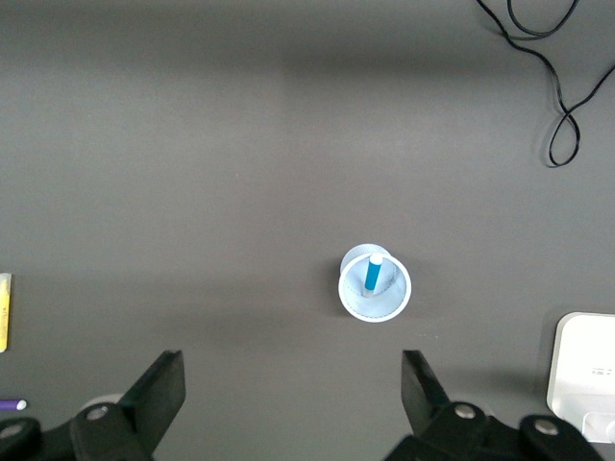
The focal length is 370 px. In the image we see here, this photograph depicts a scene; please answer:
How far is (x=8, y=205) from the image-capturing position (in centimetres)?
58.3

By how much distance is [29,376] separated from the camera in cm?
62.2

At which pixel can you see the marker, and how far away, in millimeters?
(373, 273), 499 millimeters

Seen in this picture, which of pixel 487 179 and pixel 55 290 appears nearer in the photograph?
pixel 487 179

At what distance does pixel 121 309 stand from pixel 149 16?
0.447 metres

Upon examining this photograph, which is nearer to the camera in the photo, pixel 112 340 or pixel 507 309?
pixel 507 309

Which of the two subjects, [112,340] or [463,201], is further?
[112,340]

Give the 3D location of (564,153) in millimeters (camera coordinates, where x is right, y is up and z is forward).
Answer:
(364, 113, 526)

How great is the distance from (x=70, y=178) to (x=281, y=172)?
32.9cm

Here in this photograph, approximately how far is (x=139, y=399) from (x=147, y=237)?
0.506m

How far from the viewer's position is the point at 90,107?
55.5 centimetres

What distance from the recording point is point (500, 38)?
0.511m

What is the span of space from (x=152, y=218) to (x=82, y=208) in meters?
0.114

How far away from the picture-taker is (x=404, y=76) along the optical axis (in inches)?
20.65

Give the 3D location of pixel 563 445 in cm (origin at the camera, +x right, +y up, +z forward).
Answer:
(6.1, -5.2, 8.9)

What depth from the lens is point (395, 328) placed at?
57.6 centimetres

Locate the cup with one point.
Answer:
[353,293]

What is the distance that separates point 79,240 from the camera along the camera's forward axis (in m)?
0.584

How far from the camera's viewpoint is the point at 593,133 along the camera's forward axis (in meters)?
0.521
